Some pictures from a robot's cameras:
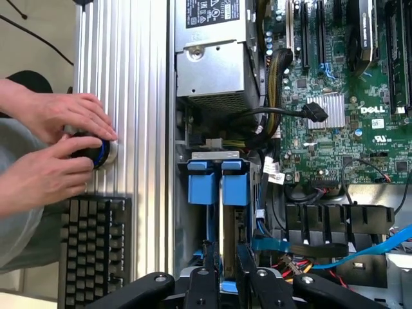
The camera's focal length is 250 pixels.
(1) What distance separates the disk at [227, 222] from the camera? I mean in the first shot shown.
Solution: 22.8 cm.
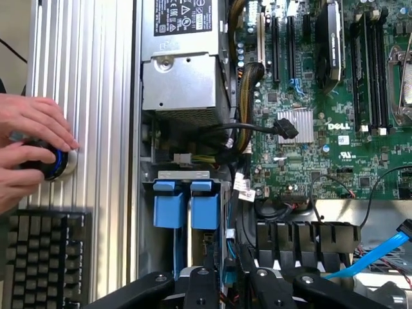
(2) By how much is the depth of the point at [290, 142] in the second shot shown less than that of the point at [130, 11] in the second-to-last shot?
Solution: 13.3 cm.
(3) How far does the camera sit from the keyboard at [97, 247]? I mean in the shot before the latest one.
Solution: 40.3 cm.
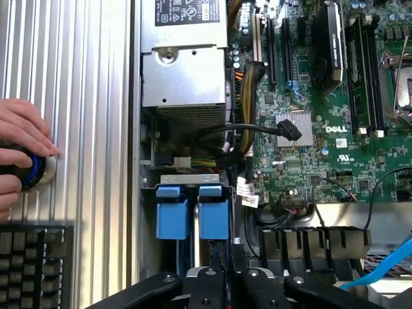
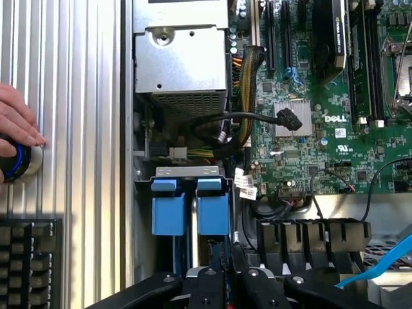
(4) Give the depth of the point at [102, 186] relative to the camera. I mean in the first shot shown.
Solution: 45.0 cm.
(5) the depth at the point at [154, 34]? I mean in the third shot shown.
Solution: 19.5 cm.
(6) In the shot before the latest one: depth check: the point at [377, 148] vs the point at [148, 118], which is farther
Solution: The point at [377, 148].
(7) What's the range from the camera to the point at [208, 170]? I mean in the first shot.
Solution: 23.7 cm.
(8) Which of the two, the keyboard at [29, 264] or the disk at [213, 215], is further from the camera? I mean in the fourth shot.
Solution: The keyboard.
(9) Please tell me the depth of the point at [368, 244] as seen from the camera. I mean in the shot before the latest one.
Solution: 23.5 cm.
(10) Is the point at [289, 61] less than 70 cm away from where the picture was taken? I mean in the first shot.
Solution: Yes.
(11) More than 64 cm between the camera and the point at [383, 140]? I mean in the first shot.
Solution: No.
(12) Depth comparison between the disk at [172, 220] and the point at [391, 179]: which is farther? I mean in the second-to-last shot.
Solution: The point at [391, 179].
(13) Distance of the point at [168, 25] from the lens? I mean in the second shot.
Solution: 21.5 cm.
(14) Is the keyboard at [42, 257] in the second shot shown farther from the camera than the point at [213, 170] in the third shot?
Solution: Yes.
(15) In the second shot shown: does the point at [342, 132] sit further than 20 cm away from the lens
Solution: Yes.
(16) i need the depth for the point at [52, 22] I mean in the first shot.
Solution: 158.0 cm.
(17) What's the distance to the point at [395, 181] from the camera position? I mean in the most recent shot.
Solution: 30.4 cm.
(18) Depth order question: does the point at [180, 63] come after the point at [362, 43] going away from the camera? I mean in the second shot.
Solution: No.
